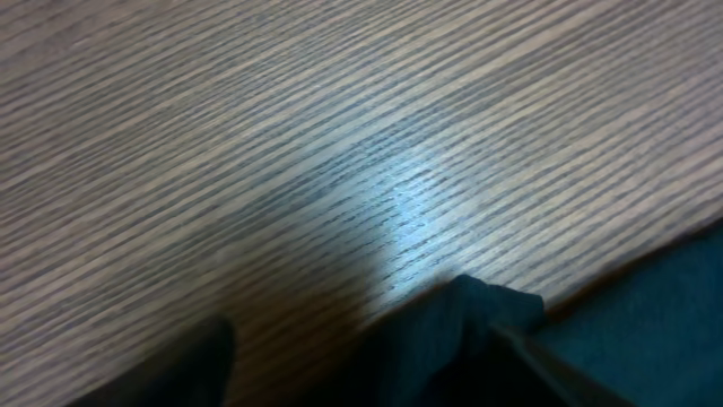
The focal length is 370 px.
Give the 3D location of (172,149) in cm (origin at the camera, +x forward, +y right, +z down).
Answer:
(12.7, -6.6, -1.9)

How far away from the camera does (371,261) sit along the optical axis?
124mm

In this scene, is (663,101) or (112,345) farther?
(663,101)

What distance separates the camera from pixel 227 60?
132 millimetres

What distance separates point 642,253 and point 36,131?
0.709 feet

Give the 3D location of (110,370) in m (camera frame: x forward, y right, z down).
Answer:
(0.116, -0.081, 0.053)

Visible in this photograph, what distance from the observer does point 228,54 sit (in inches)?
5.21

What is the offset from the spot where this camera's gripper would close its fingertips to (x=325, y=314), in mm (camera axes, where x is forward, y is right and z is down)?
(26, -11, 3)

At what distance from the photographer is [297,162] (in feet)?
0.420

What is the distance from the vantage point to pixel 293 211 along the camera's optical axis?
0.125 m

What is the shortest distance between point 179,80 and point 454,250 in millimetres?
114

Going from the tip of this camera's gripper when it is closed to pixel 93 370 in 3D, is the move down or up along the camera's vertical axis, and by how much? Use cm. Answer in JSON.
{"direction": "down", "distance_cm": 1.9}

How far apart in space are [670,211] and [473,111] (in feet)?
0.262

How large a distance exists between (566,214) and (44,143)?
0.602 ft

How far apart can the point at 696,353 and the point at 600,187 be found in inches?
2.46

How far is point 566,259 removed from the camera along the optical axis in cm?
12.7

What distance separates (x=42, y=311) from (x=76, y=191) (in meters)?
0.040

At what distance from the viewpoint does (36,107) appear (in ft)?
0.415

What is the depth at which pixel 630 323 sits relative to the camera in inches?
4.70

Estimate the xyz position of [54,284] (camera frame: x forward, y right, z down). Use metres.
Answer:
(0.119, -0.101, 0.026)

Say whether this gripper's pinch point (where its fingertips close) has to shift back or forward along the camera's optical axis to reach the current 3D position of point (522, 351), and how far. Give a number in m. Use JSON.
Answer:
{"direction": "back", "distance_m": 0.025}

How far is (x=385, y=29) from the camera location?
0.136 meters

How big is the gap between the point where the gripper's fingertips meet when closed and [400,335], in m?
0.025
